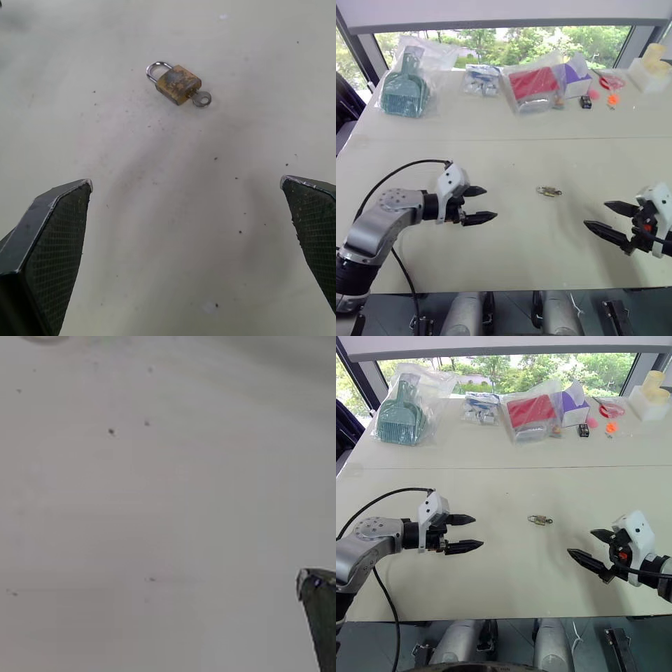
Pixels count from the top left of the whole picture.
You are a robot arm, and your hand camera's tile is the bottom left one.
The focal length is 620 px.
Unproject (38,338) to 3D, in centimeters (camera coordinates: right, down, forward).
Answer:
(-4.3, -5.5, 20.2)

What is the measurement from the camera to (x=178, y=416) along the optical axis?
0.202 m

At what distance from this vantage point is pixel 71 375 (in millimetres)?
197

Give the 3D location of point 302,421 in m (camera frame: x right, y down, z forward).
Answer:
(0.044, -0.027, 0.221)

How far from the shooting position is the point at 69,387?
0.193 m

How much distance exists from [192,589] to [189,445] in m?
0.056

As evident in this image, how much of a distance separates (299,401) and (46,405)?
0.091 meters

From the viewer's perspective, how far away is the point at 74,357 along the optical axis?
203mm

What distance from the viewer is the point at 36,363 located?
0.195 meters

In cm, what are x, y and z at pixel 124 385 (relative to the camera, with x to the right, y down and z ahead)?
(-1.4, -3.8, 20.3)

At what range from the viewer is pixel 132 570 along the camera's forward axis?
154 millimetres

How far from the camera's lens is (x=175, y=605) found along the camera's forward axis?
14.9 cm

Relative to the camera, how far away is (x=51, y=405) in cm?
18.6

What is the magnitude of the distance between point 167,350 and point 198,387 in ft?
0.061

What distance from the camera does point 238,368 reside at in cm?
22.8
